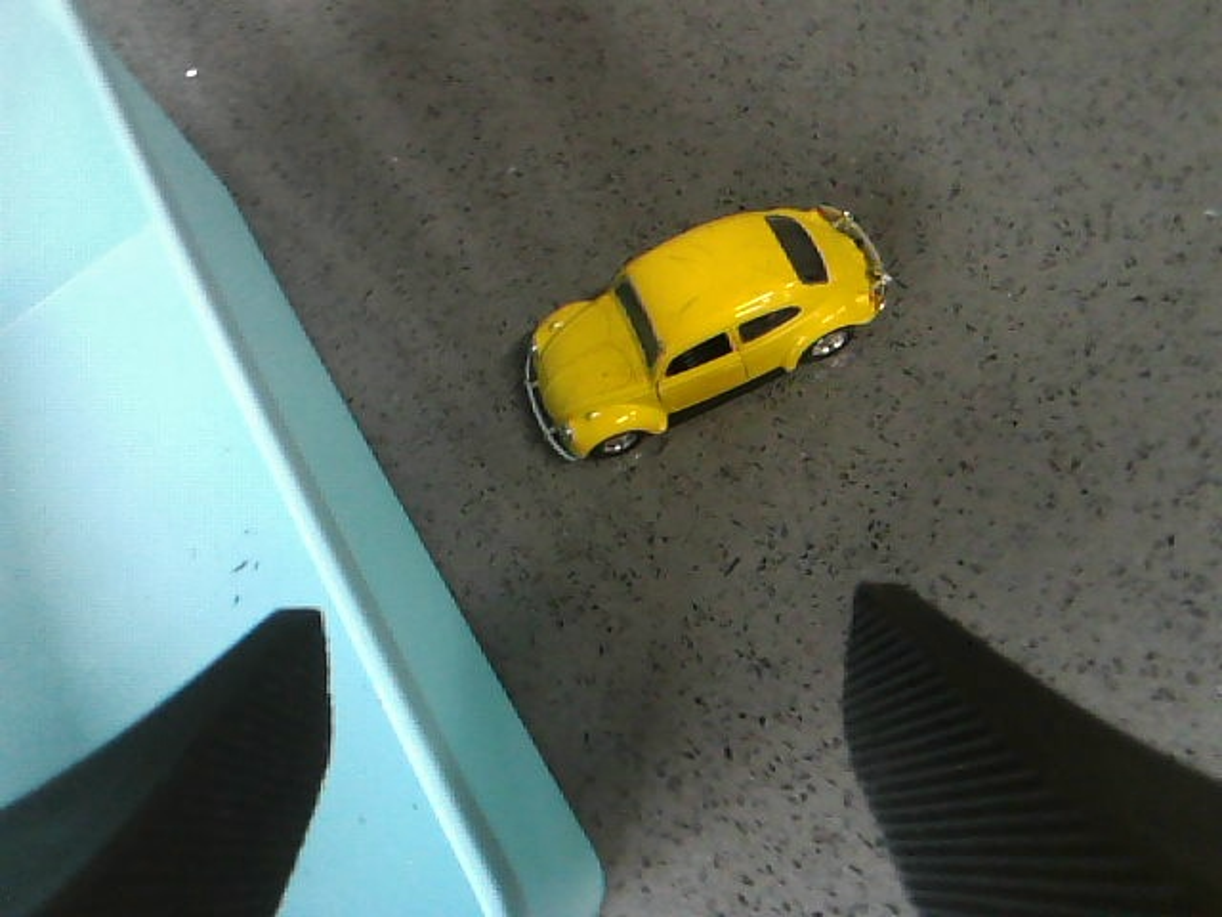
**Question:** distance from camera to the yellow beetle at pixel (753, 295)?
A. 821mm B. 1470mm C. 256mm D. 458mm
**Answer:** C. 256mm

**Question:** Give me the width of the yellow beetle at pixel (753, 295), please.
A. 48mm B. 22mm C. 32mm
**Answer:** A. 48mm

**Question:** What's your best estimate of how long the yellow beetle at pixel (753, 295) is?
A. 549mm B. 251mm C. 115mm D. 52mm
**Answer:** C. 115mm

